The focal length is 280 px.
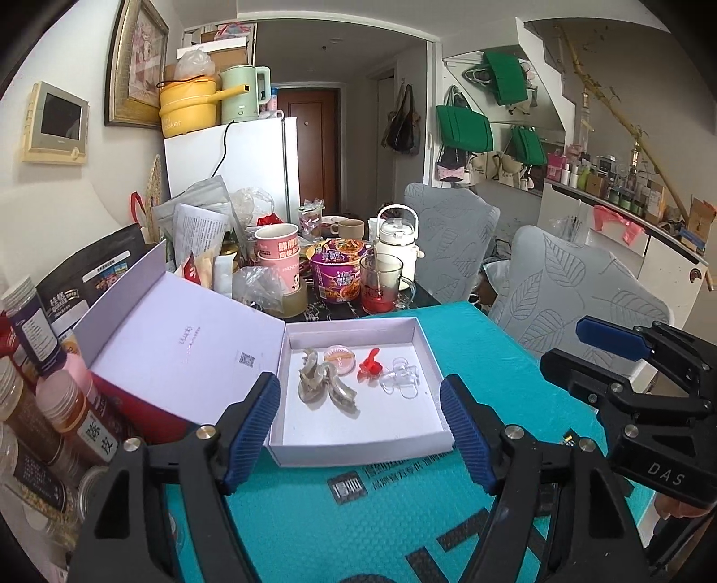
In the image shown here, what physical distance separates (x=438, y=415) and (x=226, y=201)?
567 mm

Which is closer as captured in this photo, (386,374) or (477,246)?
(386,374)

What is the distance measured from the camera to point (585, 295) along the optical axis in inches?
16.68

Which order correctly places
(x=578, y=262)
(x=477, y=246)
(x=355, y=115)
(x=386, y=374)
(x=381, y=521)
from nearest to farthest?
(x=381, y=521)
(x=386, y=374)
(x=578, y=262)
(x=477, y=246)
(x=355, y=115)

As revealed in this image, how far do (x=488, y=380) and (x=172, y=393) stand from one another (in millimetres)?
426

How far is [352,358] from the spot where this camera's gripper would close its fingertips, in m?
0.29

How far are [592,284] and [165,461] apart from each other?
661 mm

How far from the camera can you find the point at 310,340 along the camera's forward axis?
0.44 m

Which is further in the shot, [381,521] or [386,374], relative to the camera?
[386,374]

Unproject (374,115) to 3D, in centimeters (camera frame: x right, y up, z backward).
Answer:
(19.2, 203.7, -247.6)

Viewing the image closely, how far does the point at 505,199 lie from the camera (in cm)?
185.4

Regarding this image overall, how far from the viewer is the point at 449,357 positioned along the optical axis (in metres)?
0.43

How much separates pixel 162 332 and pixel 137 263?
9.2cm

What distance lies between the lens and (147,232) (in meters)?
0.44

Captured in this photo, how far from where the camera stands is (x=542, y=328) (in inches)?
19.42

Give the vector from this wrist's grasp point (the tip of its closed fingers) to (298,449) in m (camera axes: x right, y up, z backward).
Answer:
(-0.060, -0.116, -0.122)

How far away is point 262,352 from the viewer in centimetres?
34.2

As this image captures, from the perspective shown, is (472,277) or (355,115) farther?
(355,115)

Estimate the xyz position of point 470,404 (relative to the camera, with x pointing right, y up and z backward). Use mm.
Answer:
(43, -38, -92)

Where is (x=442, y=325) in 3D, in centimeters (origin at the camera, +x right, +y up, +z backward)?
(16.0, -4.0, -49.4)

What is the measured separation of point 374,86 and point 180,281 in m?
3.10

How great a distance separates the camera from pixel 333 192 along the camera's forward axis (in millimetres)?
3694

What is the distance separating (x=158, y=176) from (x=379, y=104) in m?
2.70

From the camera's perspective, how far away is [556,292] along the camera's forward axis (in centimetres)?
47.5

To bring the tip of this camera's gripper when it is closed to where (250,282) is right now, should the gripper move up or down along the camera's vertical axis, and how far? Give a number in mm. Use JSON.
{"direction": "up", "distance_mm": 66}

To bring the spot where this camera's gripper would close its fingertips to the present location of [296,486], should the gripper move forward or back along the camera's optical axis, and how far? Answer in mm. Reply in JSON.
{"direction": "forward", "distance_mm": 124}

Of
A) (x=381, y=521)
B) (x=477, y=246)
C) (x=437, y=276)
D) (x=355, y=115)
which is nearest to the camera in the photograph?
(x=381, y=521)
